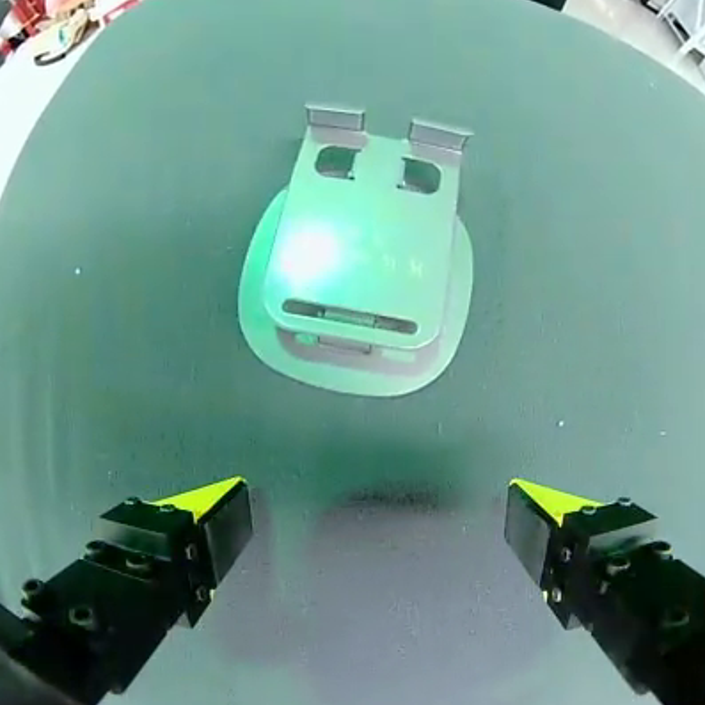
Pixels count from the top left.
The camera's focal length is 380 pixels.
What's the depth of the metal phone stand in this frame (centimeters)? Reply in plain English.
Answer:
I'd estimate 11.4 centimetres.
check: width of the metal phone stand < 20 centimetres? Reply YES or NO.
Answer:
YES
